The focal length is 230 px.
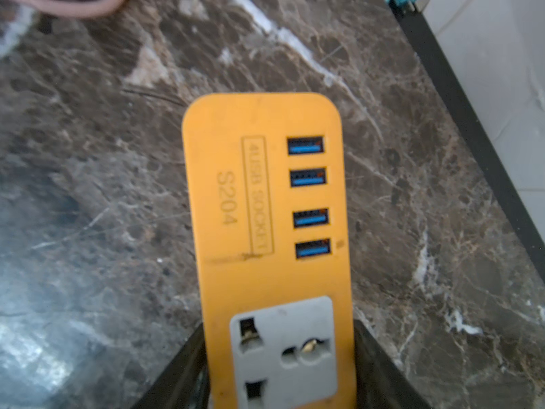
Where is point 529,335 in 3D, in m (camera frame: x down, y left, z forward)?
(0.082, -0.171, 0.145)

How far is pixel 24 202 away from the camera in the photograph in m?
0.083

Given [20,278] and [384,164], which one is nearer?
[20,278]

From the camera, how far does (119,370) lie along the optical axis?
3.66 inches

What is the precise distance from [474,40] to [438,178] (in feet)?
0.265

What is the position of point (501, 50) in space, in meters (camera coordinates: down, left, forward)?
(-0.081, -0.128, 0.121)

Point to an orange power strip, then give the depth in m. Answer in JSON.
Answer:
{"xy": [265, 212], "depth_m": 0.068}

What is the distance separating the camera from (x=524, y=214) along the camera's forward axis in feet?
0.526

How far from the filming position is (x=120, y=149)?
8.8 centimetres

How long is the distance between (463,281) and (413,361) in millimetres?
52

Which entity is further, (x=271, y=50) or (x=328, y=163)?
(x=271, y=50)

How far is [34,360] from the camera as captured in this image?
8.7 centimetres

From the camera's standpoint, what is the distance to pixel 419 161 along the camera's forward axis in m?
0.118

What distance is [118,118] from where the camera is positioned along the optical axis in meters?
0.088

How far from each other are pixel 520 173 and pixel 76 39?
0.254 m

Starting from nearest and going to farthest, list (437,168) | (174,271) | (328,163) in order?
(328,163) → (174,271) → (437,168)

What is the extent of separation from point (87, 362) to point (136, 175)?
0.227 feet

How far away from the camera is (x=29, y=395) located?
0.285 feet
